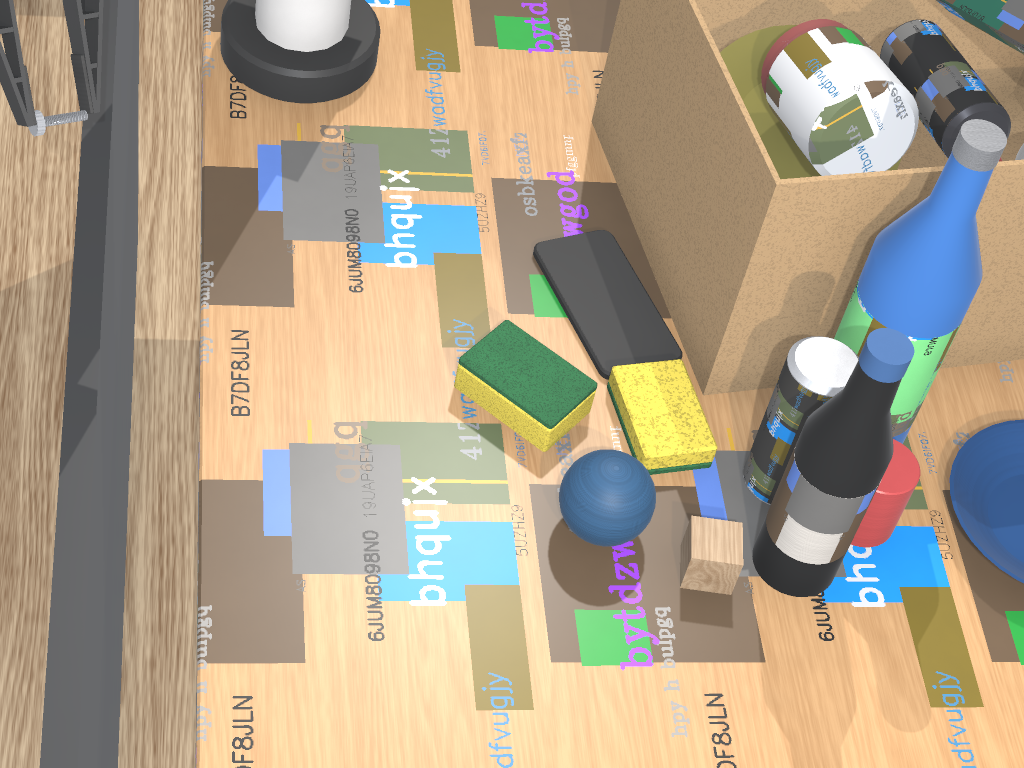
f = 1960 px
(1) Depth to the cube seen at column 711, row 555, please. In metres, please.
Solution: 1.32 metres
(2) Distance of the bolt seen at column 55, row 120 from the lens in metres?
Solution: 1.12 metres
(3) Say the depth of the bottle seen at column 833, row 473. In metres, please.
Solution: 1.25 metres
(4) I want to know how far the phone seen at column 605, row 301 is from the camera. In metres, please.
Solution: 1.50 metres
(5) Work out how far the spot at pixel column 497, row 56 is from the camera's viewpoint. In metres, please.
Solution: 1.68 metres
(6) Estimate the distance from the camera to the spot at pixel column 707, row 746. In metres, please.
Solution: 1.27 metres
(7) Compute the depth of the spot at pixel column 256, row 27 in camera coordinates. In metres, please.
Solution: 1.60 metres
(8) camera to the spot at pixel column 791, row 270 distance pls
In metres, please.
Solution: 1.37 metres
